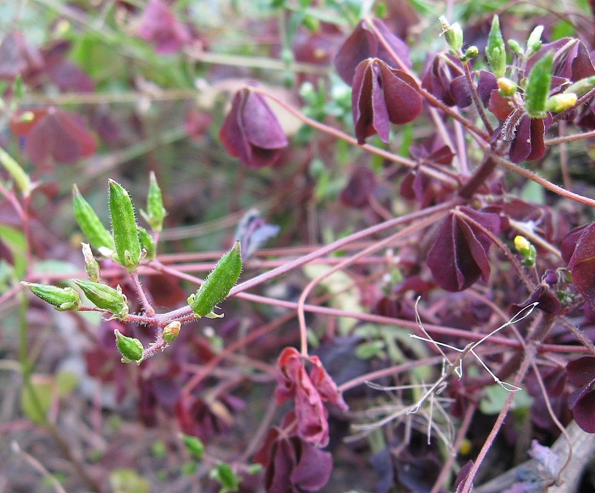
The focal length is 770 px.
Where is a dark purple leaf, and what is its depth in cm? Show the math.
Pixel: (382, 99)
Edges: (378, 136), (387, 65)
Span in pixels = √((387 − 378)² + (136 − 65)²) = 72 px
Actual span ≈ 1.1 cm
Distance from the camera = focal length × actual span / span in pixels = 770 × 1.1 / 72 = 11.8 cm
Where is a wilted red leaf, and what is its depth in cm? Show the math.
Pixel: (307, 394)
Edges: (288, 347), (326, 445)
Span in pixels = √((326 − 288)² + (445 − 347)²) = 105 px
Actual span ≈ 1.5 cm
Distance from the camera = focal length × actual span / span in pixels = 770 × 1.5 / 105 = 11.0 cm
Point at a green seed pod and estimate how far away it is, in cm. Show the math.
Pixel: (124, 227)
Edges: (115, 182), (132, 271)
Span in pixels = √((132 − 115)² + (271 − 182)²) = 91 px
Actual span ≈ 1.2 cm
Distance from the camera = focal length × actual span / span in pixels = 770 × 1.2 / 91 = 10.2 cm
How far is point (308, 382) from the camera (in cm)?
11.2
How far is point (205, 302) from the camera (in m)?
0.10
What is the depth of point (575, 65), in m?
0.12
